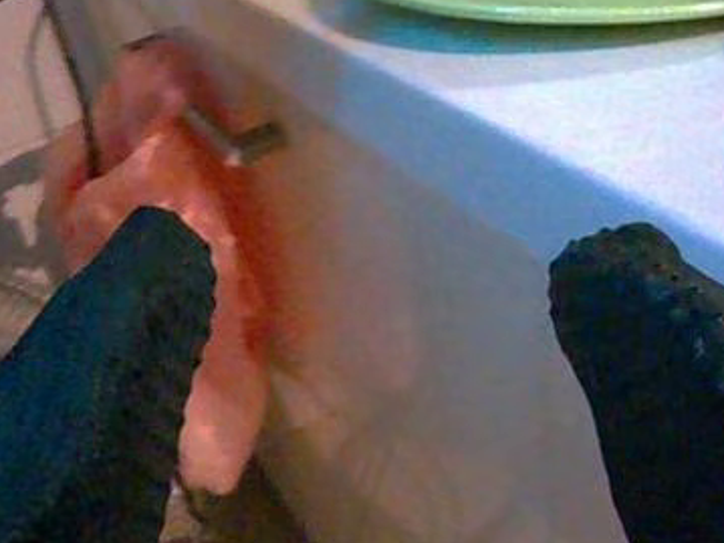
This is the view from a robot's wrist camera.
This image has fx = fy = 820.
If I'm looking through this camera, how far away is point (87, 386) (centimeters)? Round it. Around 7 centimeters
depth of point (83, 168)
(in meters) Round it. Around 0.54 meters
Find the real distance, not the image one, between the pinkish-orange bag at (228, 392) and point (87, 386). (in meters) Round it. Around 0.44 meters
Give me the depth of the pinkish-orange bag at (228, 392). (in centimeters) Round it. Around 50 centimeters
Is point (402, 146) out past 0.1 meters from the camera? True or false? True
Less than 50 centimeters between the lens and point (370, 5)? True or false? True
